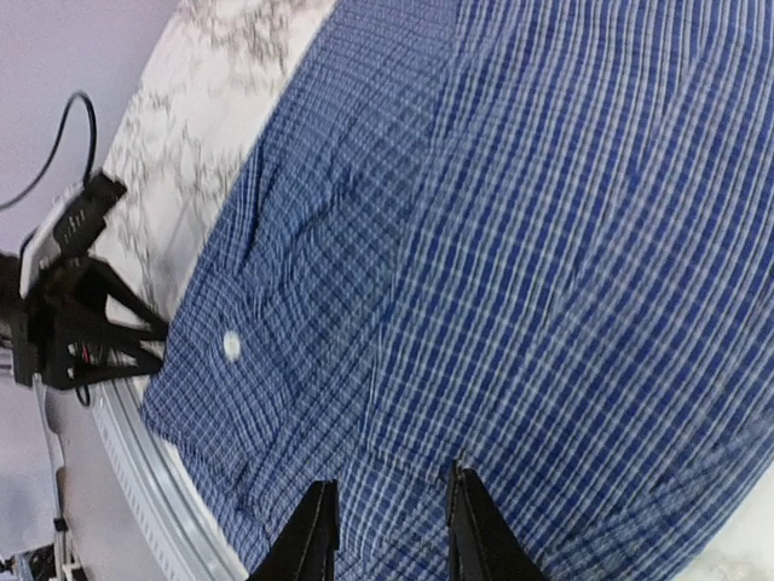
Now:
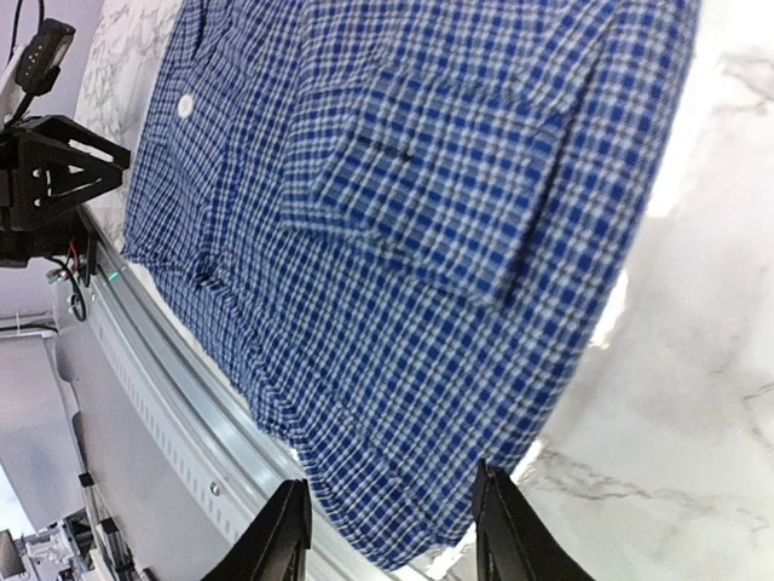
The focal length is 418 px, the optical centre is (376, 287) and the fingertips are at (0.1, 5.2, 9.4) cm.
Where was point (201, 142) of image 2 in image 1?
[247, 395]
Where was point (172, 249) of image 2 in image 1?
[204, 454]
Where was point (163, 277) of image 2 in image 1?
[194, 464]
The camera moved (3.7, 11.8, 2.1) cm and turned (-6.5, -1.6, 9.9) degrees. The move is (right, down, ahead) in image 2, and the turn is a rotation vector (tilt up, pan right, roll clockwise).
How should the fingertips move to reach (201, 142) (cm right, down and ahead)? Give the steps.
In image 1: (247, 395)
Lens distortion: too large to triangulate
Depth ~ 19.2 cm
Right of the camera ~ -9.0 cm
Down from the camera ~ -7.4 cm
From the fingertips = (right, down, depth) - fingertips = (-9.0, -7.4, 19.2) - (0.1, 5.2, 9.4) = (-9.1, -12.6, 9.8) cm
If I closed now, would that point be between the fingertips? no
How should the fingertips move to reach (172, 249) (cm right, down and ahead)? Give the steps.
In image 1: (204, 454)
Lens distortion: too large to triangulate
Depth ~ 23.2 cm
Right of the camera ~ -12.4 cm
Down from the camera ~ -2.3 cm
From the fingertips = (right, down, depth) - fingertips = (-12.4, -2.3, 23.2) - (0.1, 5.2, 9.4) = (-12.5, -7.5, 13.8) cm
If I closed now, would that point be between the fingertips? no
